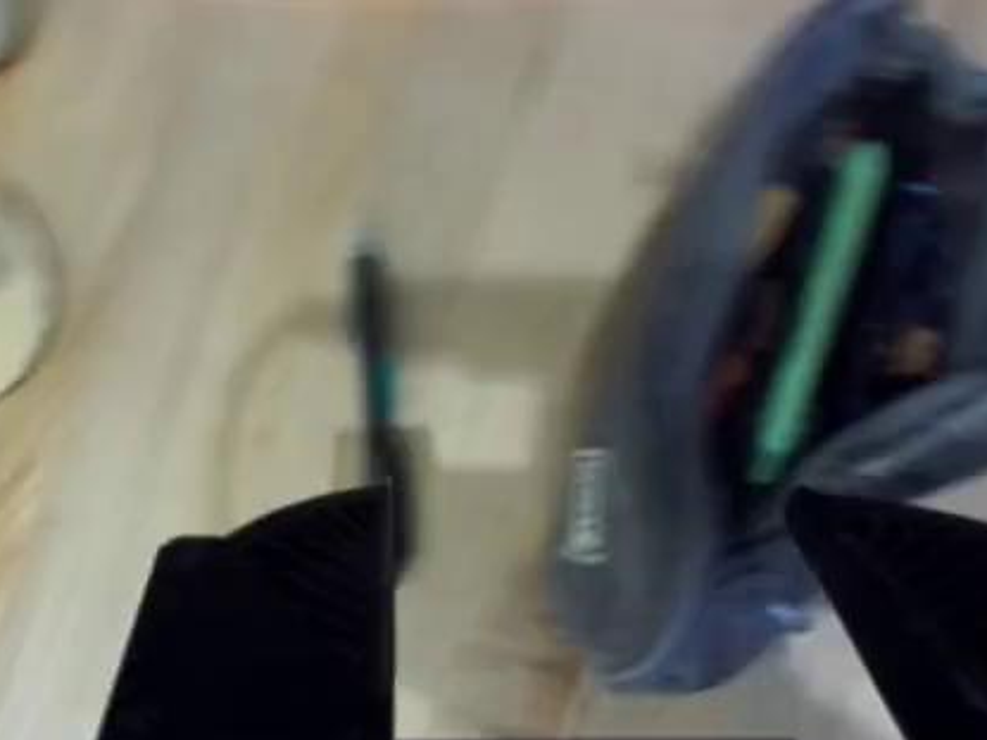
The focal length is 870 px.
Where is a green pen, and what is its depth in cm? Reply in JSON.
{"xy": [828, 291], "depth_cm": 27.3}
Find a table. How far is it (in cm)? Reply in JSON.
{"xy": [122, 503], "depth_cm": 35.5}
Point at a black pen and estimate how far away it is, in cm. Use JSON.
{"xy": [376, 393], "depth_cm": 33.1}
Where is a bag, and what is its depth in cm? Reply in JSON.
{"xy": [976, 286], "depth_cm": 26.7}
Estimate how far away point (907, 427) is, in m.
0.248
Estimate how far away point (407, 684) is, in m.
0.338
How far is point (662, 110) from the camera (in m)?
0.316
